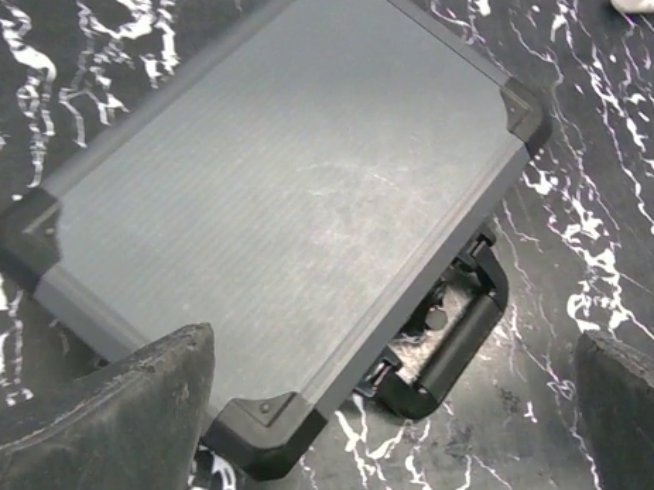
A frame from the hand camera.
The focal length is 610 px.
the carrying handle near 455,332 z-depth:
44 cm
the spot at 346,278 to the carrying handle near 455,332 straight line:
12 cm
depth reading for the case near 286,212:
37 cm
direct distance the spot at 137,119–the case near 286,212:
10 cm
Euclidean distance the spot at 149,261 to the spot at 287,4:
20 cm
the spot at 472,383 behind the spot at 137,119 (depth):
7 cm
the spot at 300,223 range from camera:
37 cm
